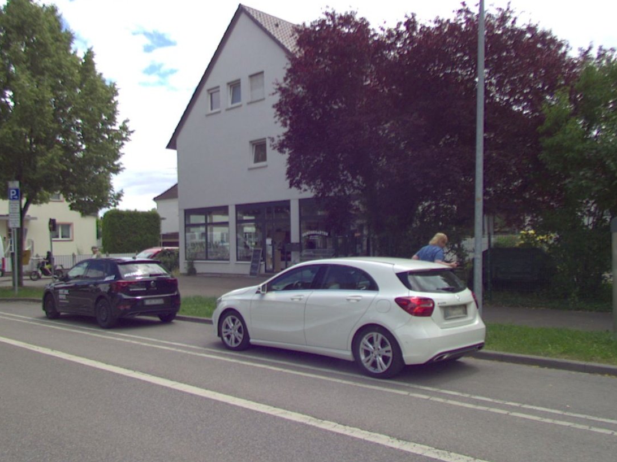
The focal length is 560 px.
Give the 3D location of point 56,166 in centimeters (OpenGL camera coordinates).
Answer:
(-878, 218, -1892)

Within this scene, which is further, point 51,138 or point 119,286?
point 51,138

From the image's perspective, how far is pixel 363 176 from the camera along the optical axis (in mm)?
16426

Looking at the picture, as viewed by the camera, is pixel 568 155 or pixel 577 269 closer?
pixel 568 155

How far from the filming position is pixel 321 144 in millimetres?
14593

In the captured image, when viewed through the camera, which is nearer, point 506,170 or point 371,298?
point 371,298

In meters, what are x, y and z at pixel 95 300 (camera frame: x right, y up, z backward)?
(-4.43, -1.41, -11.33)

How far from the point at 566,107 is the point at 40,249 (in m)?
36.0

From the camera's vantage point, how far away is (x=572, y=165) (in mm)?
11702

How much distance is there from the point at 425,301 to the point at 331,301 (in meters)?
1.20

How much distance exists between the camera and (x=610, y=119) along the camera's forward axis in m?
12.7

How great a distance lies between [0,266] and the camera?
28.5m

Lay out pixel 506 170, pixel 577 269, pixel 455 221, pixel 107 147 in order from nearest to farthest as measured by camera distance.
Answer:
pixel 506 170
pixel 577 269
pixel 455 221
pixel 107 147

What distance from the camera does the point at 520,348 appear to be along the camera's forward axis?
8.27 m

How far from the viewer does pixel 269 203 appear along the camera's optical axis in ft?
76.1

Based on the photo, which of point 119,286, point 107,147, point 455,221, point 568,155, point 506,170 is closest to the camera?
point 119,286

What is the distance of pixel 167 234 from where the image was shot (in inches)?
2160

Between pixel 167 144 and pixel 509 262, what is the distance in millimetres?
18150

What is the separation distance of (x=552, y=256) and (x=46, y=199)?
20489 mm

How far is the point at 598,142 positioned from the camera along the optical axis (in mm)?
11224

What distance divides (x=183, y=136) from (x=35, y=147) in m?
7.17

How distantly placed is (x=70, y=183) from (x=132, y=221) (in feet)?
75.6

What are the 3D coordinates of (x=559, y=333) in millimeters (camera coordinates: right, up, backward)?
(3894, -1570, -9266)
